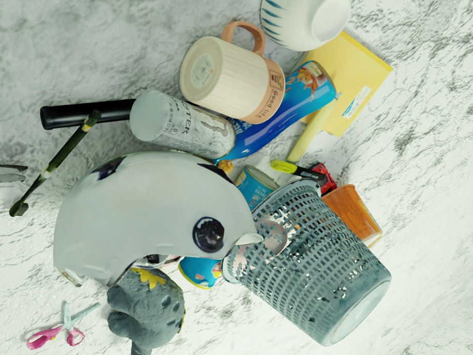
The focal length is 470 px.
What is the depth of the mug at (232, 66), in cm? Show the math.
Opposite edges: (179, 77), (284, 77)
Physical span across the line of sight ~ 12.9 cm
Span in the image = 284 - 179 = 105 px
Depth = focal length * physical span / span in the image = 470 * 12.9 / 105 = 57.7 cm
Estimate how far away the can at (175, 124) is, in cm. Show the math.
Opposite edges: (130, 110), (235, 138)
Physical span across the line of sight ~ 13.2 cm
Span in the image = sqrt((235 - 130)**2 + (138 - 110)**2) = 109 px
Depth = focal length * physical span / span in the image = 470 * 13.2 / 109 = 56.9 cm
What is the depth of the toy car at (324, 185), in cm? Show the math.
Opposite edges: (315, 163), (330, 191)
Physical span across the line of sight ~ 6.1 cm
Span in the image = sqrt((330 - 315)**2 + (191 - 163)**2) = 32 px
Depth = focal length * physical span / span in the image = 470 * 6.1 / 32 = 89.6 cm
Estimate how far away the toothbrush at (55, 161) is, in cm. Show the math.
Opposite edges: (100, 112), (12, 216)
Physical span across the line of sight ~ 16.0 cm
Span in the image = sqrt((100 - 12)**2 + (216 - 112)**2) = 136 px
Depth = focal length * physical span / span in the image = 470 * 16.0 / 136 = 55.3 cm
